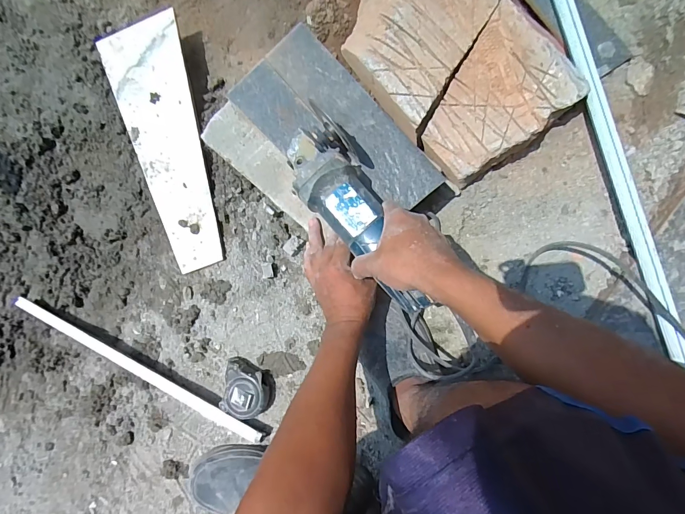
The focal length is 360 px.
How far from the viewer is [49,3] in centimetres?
65.6

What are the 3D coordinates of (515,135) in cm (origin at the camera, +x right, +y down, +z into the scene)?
(23.1, -16.2, 48.7)

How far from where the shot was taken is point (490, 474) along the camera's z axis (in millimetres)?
124

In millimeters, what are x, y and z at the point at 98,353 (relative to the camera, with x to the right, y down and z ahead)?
(-417, 166, 624)

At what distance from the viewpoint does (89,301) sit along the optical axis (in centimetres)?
64.2

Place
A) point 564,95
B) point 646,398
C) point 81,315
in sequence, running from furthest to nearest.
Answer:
point 81,315 > point 564,95 > point 646,398

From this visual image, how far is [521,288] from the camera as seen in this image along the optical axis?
1.800 feet

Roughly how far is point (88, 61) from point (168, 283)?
419 millimetres

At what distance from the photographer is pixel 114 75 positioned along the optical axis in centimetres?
59.7

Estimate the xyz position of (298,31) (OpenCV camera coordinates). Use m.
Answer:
(-0.061, -0.313, 0.506)

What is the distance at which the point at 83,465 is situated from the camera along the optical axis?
609 mm

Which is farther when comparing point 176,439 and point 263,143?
point 176,439

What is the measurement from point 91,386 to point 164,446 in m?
0.169

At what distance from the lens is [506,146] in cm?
49.1

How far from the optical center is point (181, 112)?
1.928 ft

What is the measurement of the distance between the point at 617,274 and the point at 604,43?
323mm

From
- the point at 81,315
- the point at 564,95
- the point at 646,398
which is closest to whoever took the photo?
the point at 646,398

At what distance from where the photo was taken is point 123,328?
637 mm

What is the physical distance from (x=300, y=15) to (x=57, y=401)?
776 mm

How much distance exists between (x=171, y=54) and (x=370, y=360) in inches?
22.29

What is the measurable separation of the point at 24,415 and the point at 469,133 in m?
0.866

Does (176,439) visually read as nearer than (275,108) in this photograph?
No
